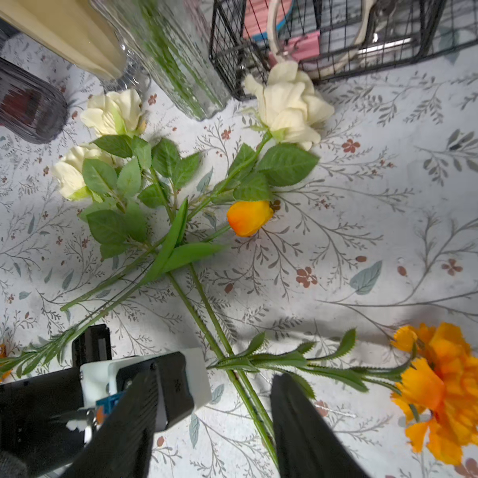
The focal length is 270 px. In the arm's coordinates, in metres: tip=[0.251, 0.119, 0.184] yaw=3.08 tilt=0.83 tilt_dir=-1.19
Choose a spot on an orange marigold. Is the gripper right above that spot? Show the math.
Orange marigold: pixel (441, 389)
Spot straight below the gripper: (298, 341)
Error right in the image ≈ 0.090 m
Error up in the image ≈ -0.016 m
Image right, in the arm's axes = (cos(yaw), sin(yaw)) = (cos(3.08), sin(3.08)) = (-0.998, 0.062)
Image up, in the arm's axes = (-sin(yaw), cos(yaw)) = (-0.062, -0.998)
Move = error right × image right + error up × image up = 0.090 × (-0.998, 0.062) + (-0.016) × (-0.062, -0.998) = (-0.089, 0.022) m
Target = tip + move = (0.251, 0.119) + (-0.089, 0.022) = (0.162, 0.141) m
Length of the move = √((-0.089)² + 0.022²) = 0.092 m
Lined up (within 0.02 m)? 0.092 ≥ 0.02, so no
